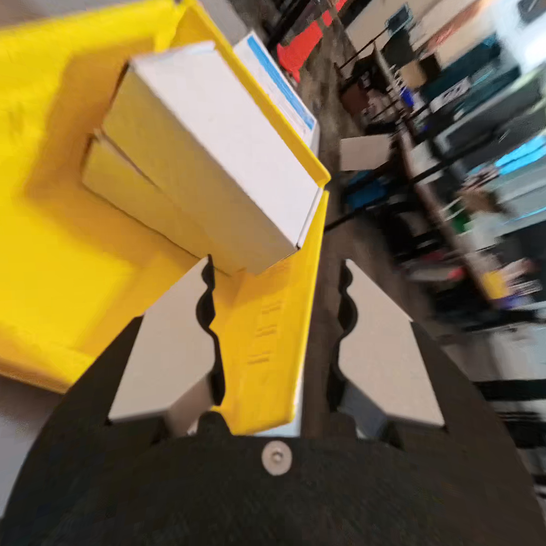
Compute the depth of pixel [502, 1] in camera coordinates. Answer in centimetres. 445.5 centimetres.
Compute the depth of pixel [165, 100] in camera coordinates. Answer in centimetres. 15.8 centimetres.
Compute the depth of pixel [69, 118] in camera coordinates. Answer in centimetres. 17.8 centimetres.
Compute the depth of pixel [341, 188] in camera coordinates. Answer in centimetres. 261.9 centimetres.
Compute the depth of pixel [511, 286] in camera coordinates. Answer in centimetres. 316.2 centimetres.
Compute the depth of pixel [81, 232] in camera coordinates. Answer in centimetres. 20.2 centimetres.
